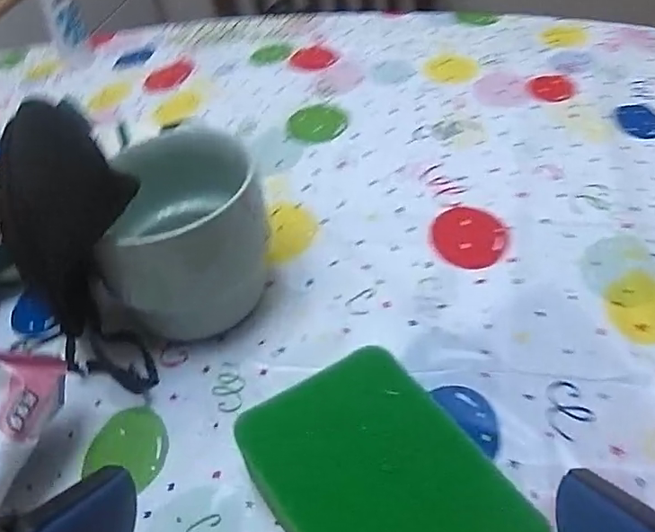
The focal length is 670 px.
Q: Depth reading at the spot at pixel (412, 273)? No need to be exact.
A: That's 333 mm.
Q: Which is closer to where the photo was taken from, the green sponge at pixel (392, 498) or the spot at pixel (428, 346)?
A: The green sponge at pixel (392, 498), I think.
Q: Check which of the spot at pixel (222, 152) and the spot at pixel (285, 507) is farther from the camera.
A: It would be the spot at pixel (222, 152).
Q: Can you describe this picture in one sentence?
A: A pale cup, a black fabric item, a pink and white tube and a green block sit on a white tablecloth with colourful balloon-like spots, with dark gripper tips at the bottom corners.
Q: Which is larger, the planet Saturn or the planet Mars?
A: Saturn is larger than Mars.
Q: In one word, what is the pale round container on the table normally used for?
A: Drinking
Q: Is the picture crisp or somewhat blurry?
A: Somewhat blurry
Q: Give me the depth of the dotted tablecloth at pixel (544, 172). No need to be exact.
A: 382 mm, roughly.
